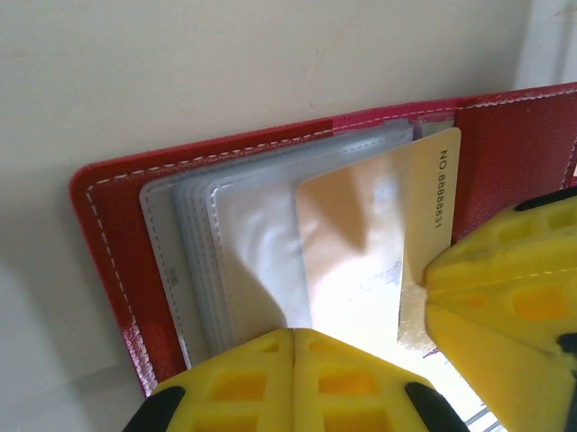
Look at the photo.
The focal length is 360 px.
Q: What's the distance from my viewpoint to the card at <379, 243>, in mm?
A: The depth is 97 millimetres.
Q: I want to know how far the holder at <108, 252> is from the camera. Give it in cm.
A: Roughly 7.0 centimetres from the viewpoint.
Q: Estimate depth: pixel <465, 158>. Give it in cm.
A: 11.2 centimetres.
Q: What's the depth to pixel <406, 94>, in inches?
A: It's about 3.9 inches away.
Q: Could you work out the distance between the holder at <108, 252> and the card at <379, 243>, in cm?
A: The distance is about 6.6 centimetres.
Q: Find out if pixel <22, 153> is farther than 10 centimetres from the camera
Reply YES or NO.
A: NO
